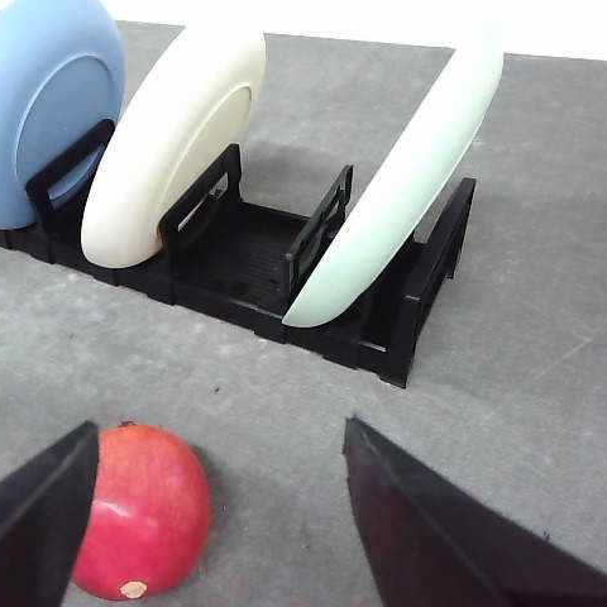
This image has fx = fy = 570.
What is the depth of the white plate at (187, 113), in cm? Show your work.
True span ≈ 17.0 cm
Edges: (91, 261), (245, 29)
Span in the image = √((245 − 91)² + (261 − 29)²) = 278 px
Distance from the camera = focal length × true span / span in the image = 570 × 17.0 / 278 = 34.9 cm
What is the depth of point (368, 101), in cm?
59.2
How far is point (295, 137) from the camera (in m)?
0.566
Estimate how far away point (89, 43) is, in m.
0.407
